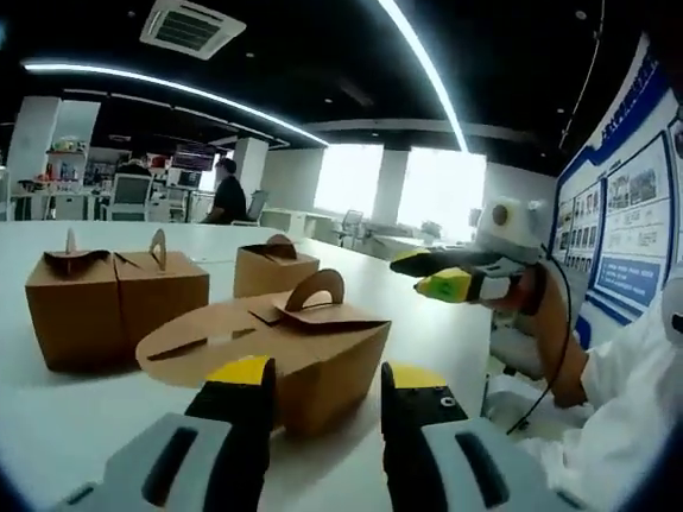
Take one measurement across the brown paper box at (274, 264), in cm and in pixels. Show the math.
Actual size ≈ 12.7 cm
Edges: (235, 270), (315, 258)
Size in pixels = √((315 - 235)² + (270 - 258)²) = 81 px
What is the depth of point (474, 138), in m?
3.429
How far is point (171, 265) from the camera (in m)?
0.226
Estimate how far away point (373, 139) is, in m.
4.787
